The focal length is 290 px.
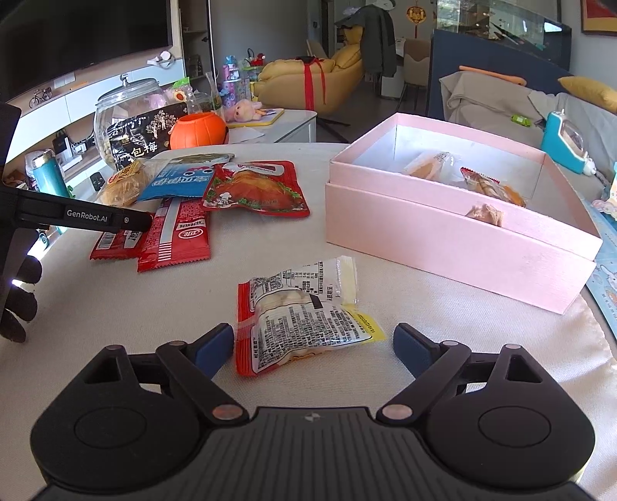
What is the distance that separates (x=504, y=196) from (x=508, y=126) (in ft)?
3.486

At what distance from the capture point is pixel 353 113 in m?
2.639

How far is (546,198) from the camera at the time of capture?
228 millimetres

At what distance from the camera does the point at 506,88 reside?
1114mm

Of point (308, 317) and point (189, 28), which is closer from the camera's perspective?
point (308, 317)

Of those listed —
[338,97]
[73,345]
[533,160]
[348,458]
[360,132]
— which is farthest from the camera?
[360,132]

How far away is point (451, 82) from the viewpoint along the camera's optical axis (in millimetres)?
1338

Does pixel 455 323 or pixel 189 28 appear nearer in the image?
pixel 455 323

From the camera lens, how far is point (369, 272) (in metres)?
0.196

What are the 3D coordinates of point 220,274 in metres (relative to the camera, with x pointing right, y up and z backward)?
(-0.066, -0.011, -0.198)

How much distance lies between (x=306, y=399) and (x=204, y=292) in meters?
0.101

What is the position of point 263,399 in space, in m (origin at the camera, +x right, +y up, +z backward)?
(-0.025, -0.069, -0.130)

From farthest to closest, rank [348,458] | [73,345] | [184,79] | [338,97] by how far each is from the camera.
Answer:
[338,97], [184,79], [73,345], [348,458]

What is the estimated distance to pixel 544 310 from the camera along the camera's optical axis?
0.157m

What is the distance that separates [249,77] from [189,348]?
145.87 inches

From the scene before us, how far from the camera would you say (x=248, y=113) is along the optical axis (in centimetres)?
93.6

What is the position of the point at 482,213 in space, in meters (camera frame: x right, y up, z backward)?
(0.101, 0.028, -0.150)

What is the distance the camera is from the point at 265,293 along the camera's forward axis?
0.166 metres

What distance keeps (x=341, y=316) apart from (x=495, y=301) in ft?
0.368

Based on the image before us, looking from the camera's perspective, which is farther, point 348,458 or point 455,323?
point 455,323

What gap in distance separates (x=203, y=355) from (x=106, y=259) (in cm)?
18.9

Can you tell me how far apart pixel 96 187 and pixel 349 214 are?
0.805 metres

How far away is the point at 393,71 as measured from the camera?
1.546 m
